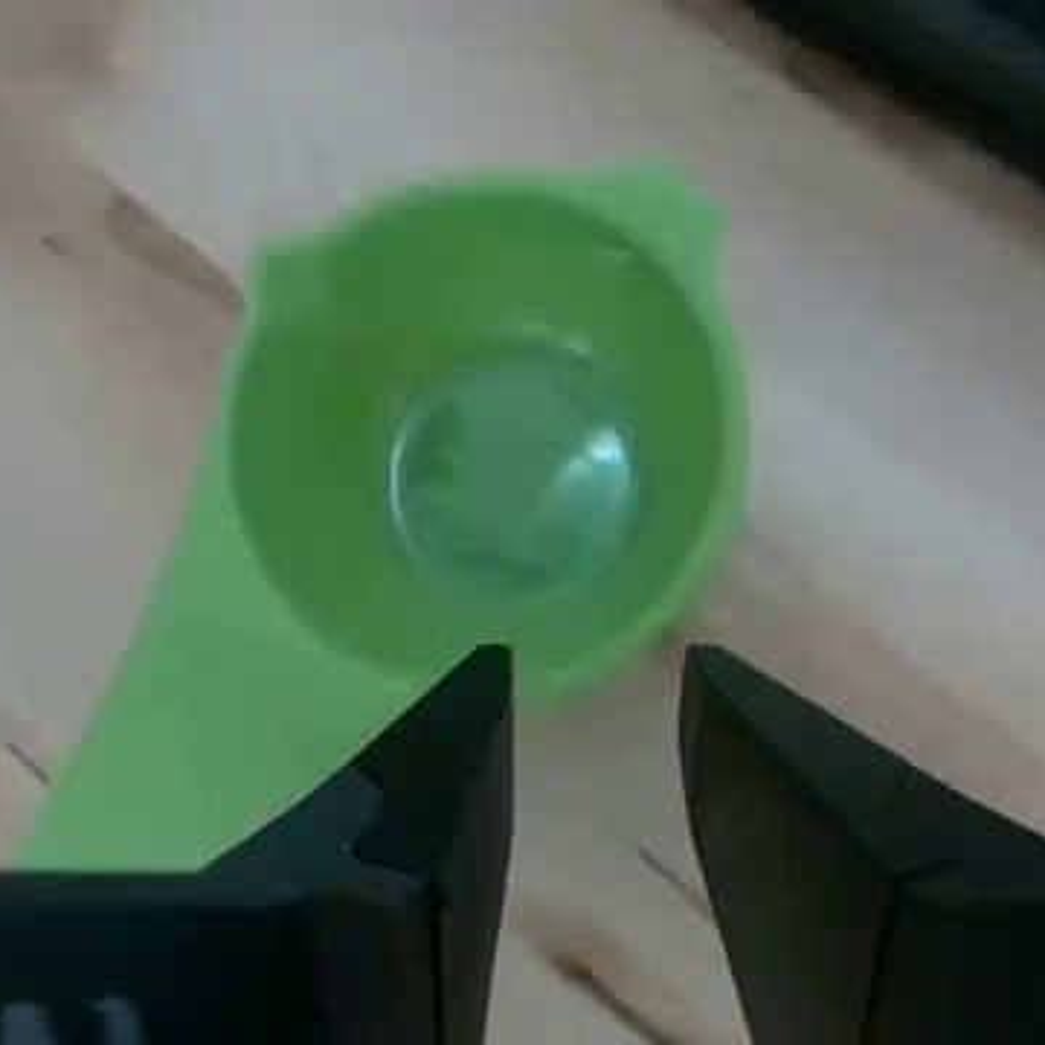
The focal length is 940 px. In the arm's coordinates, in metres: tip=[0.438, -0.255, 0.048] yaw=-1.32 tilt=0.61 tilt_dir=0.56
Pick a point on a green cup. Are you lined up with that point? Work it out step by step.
Green cup: pixel (471, 477)
Spot straight below the gripper: (610, 692)
Error right in the image ≈ -0.026 m
Error up in the image ≈ 0.037 m
Image right, in the arm's axes = (cos(yaw), sin(yaw)) = (cos(-1.32), sin(-1.32)) = (0.248, -0.969)
Image up, in the arm's axes = (-sin(yaw), cos(yaw)) = (0.969, 0.248)
Move = error right * image right + error up * image up = -0.026 * (0.248, -0.969) + 0.037 * (0.969, 0.248) = (0.029, 0.034) m
Target = tip + move = (0.438, -0.255) + (0.029, 0.034) = (0.467, -0.221) m
Length of the move = sqrt(0.029^2 + 0.034^2) = 0.045 m
Lined up (within 0.02 m)? 0.045 >= 0.02, so no
